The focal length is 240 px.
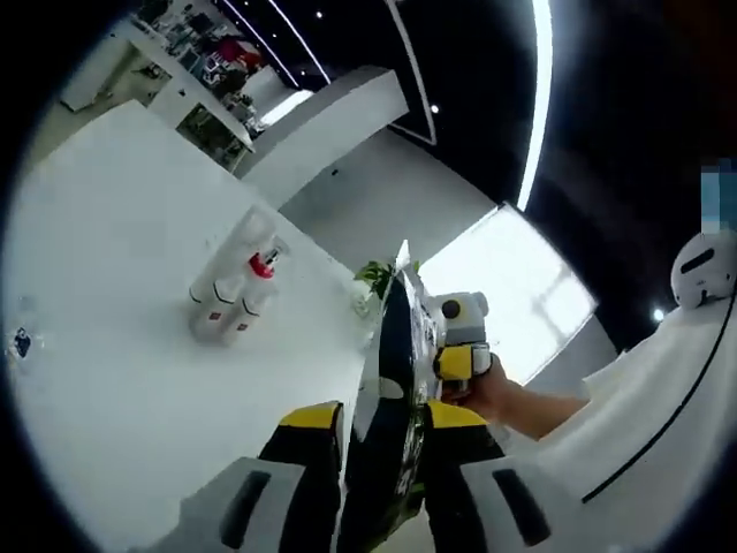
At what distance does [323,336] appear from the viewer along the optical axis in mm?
640

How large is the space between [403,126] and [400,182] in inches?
41.53

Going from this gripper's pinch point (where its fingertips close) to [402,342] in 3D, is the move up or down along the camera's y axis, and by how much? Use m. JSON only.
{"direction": "up", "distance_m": 0.028}

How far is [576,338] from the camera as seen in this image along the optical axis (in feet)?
6.593

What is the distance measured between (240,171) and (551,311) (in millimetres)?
3767

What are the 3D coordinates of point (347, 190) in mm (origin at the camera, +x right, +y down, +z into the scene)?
(-450, -1419, 3200)

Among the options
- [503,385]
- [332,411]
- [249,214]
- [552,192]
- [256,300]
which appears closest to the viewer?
[332,411]

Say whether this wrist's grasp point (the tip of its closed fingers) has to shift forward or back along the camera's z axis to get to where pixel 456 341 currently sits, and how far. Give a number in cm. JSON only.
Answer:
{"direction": "forward", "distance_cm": 15.0}

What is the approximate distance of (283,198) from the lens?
103.30 inches

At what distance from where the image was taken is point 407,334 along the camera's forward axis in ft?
0.350

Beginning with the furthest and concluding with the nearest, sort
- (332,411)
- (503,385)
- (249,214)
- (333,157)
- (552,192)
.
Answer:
(333,157) > (552,192) > (503,385) > (249,214) > (332,411)

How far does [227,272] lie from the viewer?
0.259 m

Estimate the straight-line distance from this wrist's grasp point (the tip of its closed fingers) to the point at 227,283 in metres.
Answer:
0.230

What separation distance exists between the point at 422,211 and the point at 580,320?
2329 millimetres

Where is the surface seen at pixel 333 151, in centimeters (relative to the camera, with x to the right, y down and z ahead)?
(-53.5, -163.5, 247.0)

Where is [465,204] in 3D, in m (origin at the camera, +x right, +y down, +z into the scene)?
(1.056, -1.062, 2.705)

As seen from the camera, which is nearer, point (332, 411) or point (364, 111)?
point (332, 411)

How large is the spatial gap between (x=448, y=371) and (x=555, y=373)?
8.856 ft

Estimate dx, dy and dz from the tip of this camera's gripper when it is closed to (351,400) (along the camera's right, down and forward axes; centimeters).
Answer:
(-6.1, 20.2, 40.1)

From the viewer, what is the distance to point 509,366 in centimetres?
217.3

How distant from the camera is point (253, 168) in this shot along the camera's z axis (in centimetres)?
209.7

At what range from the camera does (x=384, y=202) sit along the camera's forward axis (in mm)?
3003

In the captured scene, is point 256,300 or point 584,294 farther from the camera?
point 584,294

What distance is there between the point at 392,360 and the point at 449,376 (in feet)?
0.394

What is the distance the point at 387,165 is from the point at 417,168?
44.3 centimetres

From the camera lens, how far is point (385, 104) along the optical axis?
2230mm

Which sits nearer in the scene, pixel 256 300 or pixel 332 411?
pixel 332 411
